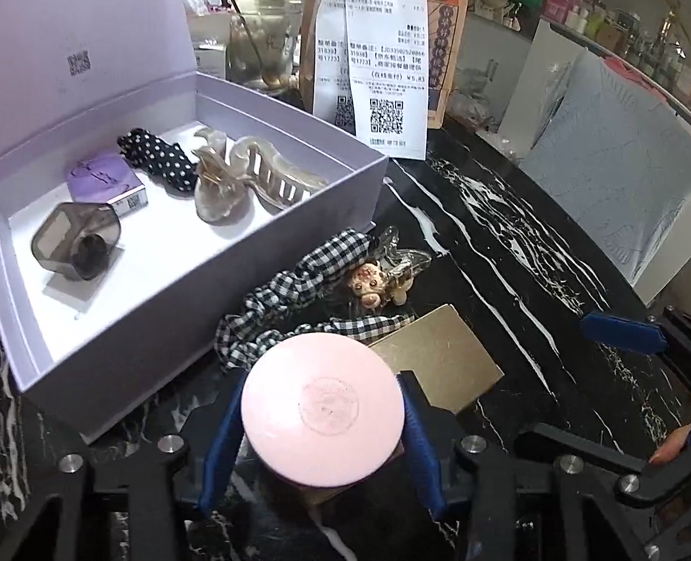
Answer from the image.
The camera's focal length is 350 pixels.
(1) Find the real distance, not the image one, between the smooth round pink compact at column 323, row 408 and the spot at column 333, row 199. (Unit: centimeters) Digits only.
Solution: 11.3
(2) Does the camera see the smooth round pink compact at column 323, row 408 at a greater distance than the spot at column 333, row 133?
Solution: No.
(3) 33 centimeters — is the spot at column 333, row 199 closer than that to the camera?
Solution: Yes.
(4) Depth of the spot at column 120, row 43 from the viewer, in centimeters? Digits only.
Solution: 19.6
